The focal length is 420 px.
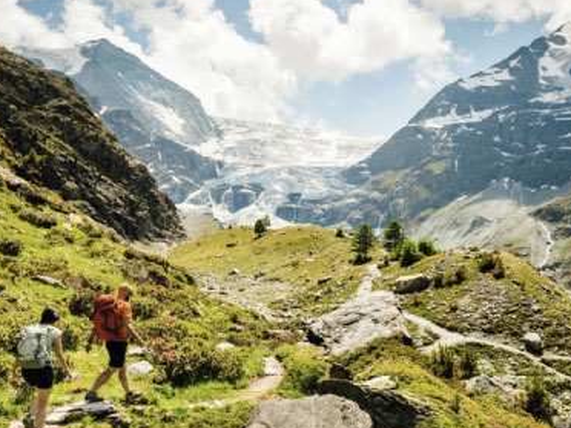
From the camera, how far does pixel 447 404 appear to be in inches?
602

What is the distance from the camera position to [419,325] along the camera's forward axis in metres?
33.5

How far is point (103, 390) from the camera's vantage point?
16.5 m

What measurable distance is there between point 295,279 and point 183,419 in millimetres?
57878

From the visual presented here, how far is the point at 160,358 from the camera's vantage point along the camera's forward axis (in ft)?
65.0

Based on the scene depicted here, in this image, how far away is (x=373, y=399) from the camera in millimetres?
14567

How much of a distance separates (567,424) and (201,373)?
709 inches

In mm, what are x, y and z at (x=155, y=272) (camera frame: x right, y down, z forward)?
(-9961, 4607, 34355)

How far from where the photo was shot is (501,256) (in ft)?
134

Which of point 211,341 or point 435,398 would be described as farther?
point 211,341

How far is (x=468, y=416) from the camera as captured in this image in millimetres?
14781

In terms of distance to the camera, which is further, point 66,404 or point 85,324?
point 85,324

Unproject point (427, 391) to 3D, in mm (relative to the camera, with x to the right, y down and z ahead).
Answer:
(5642, 6980, 15855)

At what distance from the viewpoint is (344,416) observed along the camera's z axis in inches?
527

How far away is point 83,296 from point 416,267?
125 ft

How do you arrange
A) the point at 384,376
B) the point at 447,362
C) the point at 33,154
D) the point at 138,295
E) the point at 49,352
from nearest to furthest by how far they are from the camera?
the point at 49,352, the point at 384,376, the point at 447,362, the point at 138,295, the point at 33,154

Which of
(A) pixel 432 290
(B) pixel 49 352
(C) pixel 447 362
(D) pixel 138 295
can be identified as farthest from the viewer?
(A) pixel 432 290

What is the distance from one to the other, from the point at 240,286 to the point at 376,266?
24001 mm

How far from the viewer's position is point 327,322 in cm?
3026

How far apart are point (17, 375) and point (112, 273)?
49.5 ft

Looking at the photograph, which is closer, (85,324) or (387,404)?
(387,404)

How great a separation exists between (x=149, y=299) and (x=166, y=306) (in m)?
1.09

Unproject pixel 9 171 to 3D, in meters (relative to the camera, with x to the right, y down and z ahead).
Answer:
(-26.12, -4.17, 43.31)
